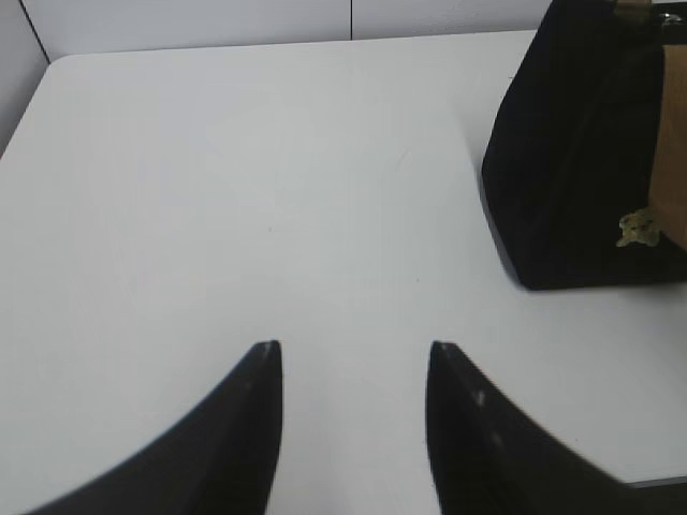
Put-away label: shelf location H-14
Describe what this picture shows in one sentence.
A mostly bare white surface is seen from above, with a black object with brown parts at the upper right and two dark gripper fingers at the bottom.

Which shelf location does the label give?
The label gives shelf location H-14.

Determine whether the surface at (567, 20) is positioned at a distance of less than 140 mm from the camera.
No.

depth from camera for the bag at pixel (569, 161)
Approximately 314 mm.

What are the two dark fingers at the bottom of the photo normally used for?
Gripping and picking things up

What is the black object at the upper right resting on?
The black object is on the white surface.

